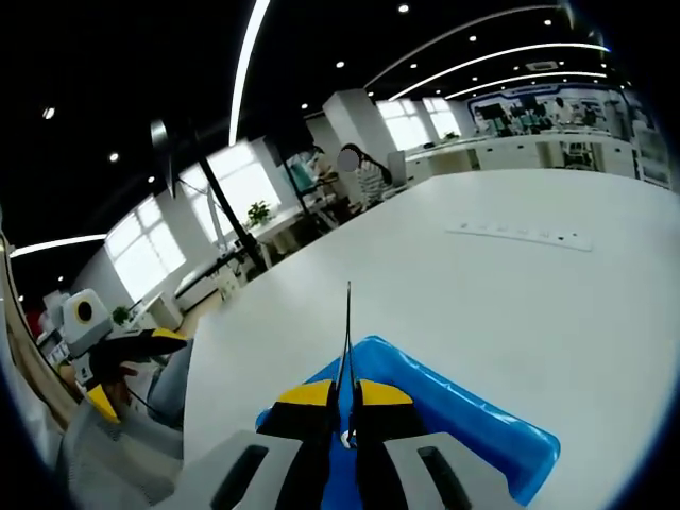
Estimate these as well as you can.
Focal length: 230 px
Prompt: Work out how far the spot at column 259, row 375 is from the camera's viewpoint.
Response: Approximately 26.5 cm.

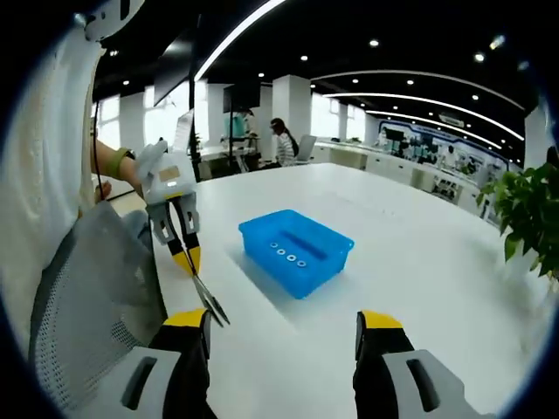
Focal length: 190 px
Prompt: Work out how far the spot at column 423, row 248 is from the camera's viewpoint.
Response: Approximately 34.1 cm.

